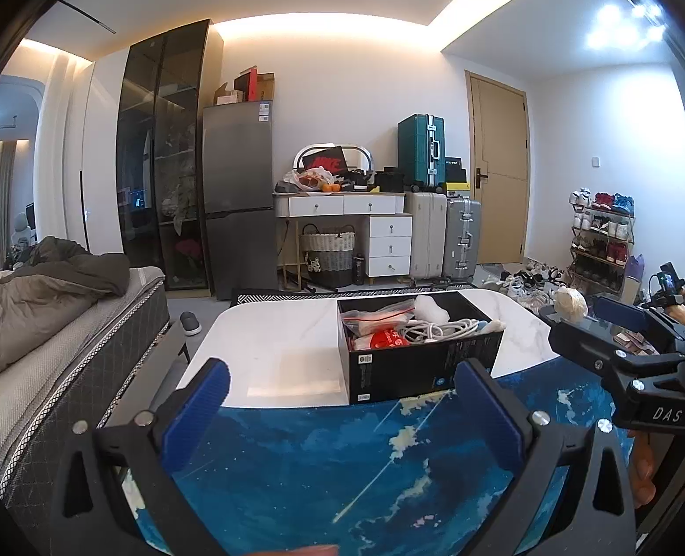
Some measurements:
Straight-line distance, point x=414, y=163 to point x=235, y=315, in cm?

About 180.6 cm apart.

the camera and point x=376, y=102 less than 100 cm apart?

no

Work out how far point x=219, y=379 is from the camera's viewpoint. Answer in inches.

It's about 3.5 in away.

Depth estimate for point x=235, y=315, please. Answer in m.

Depth: 0.427 m.

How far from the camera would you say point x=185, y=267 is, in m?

Roughly 1.788 m from the viewpoint.

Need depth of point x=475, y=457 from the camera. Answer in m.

Estimated at 0.169 m.

